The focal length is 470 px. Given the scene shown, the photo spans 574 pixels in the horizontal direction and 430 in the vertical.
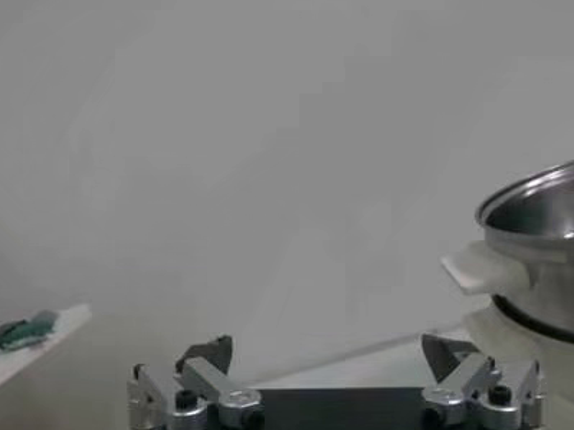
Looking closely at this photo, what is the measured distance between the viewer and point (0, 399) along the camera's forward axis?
773 millimetres

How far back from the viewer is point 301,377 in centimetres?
69.6

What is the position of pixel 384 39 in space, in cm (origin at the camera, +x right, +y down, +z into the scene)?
(13.1, -23.2, 63.1)

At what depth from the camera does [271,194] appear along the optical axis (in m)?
0.68

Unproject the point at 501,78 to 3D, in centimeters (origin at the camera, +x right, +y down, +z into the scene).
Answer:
(28.5, -18.1, 62.1)

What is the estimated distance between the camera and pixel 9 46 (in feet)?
2.25

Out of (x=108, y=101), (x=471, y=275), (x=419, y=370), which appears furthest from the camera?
(x=108, y=101)

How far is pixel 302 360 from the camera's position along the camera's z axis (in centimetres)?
72.1

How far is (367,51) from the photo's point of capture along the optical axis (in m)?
0.64

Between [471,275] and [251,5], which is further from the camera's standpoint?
[251,5]

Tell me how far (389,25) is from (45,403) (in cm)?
78.4

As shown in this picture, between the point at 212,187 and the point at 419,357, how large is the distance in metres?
0.38

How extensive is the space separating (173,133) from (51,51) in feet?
0.67

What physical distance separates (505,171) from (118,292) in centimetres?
59.3

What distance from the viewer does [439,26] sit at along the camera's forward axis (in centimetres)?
62.1

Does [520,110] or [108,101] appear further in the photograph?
[108,101]

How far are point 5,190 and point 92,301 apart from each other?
0.21m

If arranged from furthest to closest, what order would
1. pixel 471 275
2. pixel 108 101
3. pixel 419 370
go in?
pixel 108 101 → pixel 419 370 → pixel 471 275

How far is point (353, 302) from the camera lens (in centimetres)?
69.8

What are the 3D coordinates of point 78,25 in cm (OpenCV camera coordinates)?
(-28.8, -26.2, 67.1)

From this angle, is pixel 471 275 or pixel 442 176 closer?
pixel 471 275

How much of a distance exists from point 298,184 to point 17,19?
0.46m

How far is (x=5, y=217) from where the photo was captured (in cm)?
72.6
